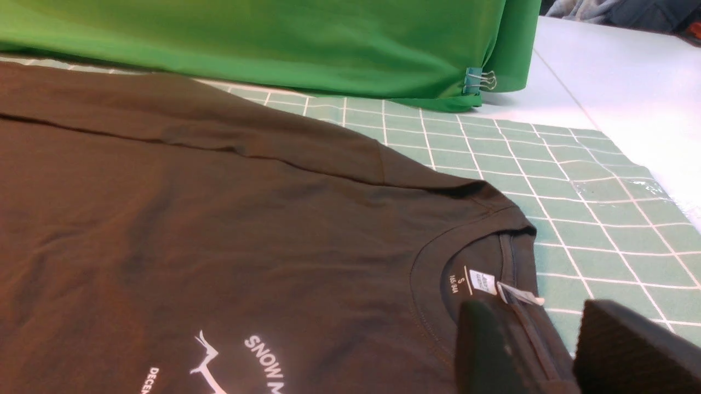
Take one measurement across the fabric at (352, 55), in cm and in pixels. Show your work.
Physical span ~ 59.7 cm
Opposite edges: (52, 55), (530, 55)
Span in the image = 530 - 52 = 478 px
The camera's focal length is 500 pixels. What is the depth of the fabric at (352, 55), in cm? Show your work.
Distance from the camera = focal length * physical span / span in the image = 500 * 59.7 / 478 = 62.4 cm
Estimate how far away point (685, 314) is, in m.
0.377
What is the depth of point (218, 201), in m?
0.417
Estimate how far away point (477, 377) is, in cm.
8.3
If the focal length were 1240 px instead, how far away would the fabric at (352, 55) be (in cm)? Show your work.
Distance from the camera = focal length * physical span / span in the image = 1240 * 59.7 / 478 = 154.9 cm
